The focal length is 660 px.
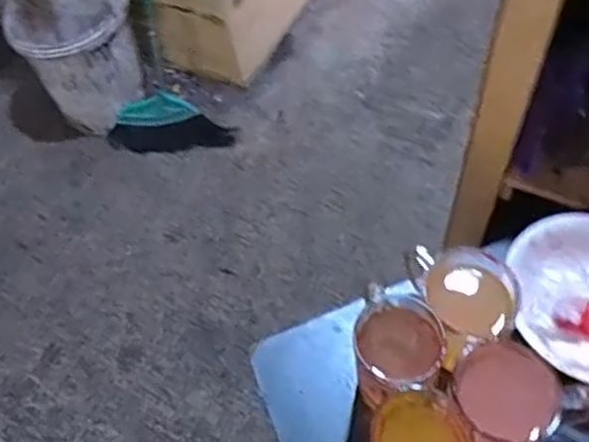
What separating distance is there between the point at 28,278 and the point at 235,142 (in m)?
0.605

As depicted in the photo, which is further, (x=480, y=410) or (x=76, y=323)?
(x=76, y=323)

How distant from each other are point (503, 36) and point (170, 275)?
1057 mm

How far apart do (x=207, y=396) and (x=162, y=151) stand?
2.077ft

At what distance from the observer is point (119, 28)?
1.546m

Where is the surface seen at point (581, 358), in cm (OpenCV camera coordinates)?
(25.9, 12.2, 64.4)

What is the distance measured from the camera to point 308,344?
2.255 feet

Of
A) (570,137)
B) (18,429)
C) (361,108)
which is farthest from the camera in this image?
(361,108)

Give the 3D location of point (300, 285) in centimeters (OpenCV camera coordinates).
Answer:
(1.0, 13.9, 148.8)

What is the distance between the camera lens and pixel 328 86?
67.84 inches

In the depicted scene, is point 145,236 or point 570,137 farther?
point 145,236

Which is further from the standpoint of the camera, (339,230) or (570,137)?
(339,230)

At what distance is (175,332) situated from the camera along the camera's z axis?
57.24 inches

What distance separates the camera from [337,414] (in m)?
0.679

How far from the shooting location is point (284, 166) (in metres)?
1.639

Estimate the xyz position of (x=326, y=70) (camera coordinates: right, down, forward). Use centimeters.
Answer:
(8.4, -40.9, 174.6)

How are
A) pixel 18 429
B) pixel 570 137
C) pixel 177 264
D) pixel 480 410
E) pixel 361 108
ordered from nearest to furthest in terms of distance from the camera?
pixel 480 410
pixel 570 137
pixel 18 429
pixel 177 264
pixel 361 108

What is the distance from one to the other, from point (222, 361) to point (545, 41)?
1.017 metres

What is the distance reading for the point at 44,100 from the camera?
5.440 ft

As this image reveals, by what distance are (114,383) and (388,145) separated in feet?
2.715

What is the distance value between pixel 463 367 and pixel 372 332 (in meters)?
0.076

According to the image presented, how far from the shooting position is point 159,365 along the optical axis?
1.421 m

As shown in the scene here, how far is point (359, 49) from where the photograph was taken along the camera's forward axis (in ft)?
5.827
